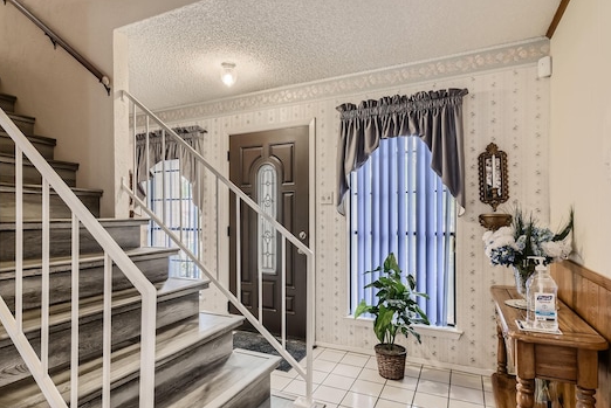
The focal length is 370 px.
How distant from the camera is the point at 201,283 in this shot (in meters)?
2.26

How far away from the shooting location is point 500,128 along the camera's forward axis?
3.11 meters

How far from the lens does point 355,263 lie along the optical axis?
358 centimetres

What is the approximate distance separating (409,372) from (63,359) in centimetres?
258

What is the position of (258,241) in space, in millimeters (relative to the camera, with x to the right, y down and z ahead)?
(-506, 397, 3882)

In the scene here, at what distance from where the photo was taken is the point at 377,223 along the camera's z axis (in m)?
3.47

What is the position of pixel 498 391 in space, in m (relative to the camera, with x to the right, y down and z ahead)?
(1.33, 1.30, 2.64)

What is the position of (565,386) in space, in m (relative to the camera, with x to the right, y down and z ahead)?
(1.59, 1.12, 2.36)

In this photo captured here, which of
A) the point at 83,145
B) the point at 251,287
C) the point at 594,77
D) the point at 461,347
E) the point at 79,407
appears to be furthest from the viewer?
the point at 251,287

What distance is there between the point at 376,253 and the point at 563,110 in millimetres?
1726

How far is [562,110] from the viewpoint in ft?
8.61

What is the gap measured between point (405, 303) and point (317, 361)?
947 mm

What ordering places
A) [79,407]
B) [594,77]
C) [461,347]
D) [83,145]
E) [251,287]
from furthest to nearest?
[251,287] > [461,347] > [83,145] > [594,77] > [79,407]

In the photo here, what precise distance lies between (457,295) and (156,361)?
8.21 ft

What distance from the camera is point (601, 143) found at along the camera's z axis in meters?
1.88

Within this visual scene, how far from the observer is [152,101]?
4180mm

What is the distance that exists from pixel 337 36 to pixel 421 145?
46.3 inches

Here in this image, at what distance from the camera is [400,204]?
3393mm

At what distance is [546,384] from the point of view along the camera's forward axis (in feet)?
7.13

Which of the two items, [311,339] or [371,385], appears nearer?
[311,339]

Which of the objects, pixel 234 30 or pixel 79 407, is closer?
pixel 79 407

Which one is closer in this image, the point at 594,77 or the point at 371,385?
the point at 594,77

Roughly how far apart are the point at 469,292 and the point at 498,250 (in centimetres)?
120
